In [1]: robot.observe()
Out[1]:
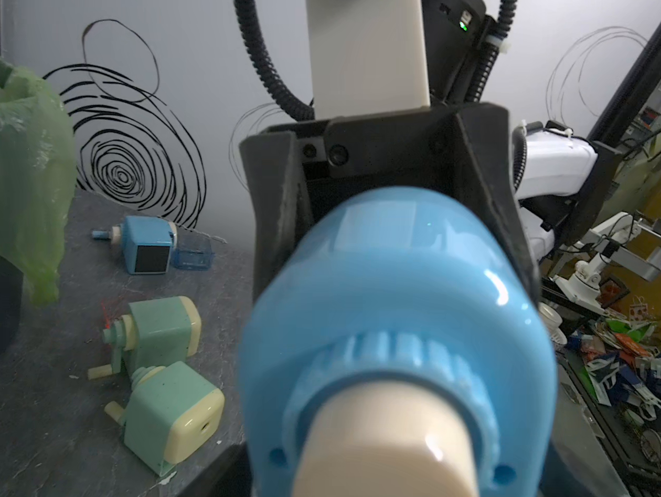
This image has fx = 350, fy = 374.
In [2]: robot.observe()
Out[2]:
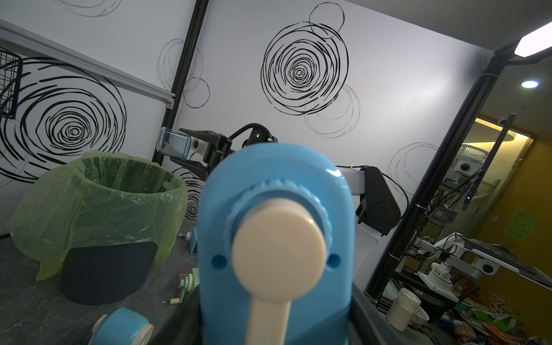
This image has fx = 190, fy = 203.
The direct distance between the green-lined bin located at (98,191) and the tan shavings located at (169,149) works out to 12.7 centimeters.
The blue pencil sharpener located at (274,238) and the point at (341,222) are 2.7 centimeters apart.
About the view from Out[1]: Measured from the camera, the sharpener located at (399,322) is 6.0 centimeters away.
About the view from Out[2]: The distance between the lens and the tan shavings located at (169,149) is 38.2 centimeters.
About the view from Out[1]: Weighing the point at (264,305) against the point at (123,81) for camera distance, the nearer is the point at (264,305).
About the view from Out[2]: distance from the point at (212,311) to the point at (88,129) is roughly 73.3 centimeters
